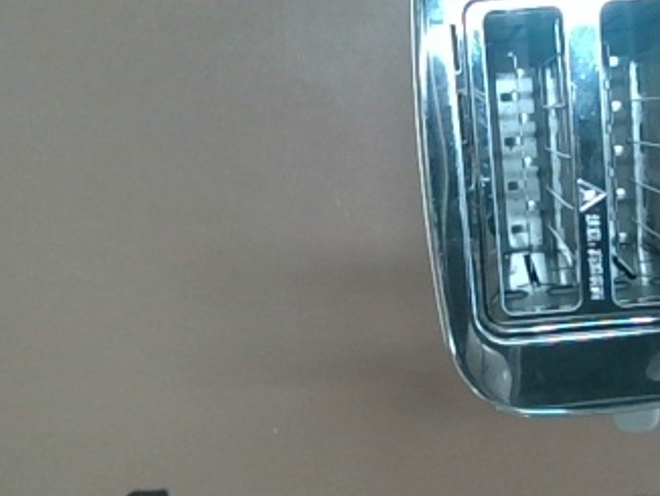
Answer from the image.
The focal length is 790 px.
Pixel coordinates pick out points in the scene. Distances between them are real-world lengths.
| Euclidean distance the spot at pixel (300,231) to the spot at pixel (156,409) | 17.2 centimeters |
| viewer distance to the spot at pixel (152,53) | 55.8 centimeters |
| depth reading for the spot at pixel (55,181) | 58.6 centimeters |
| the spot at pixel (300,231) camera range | 56.0 centimeters |
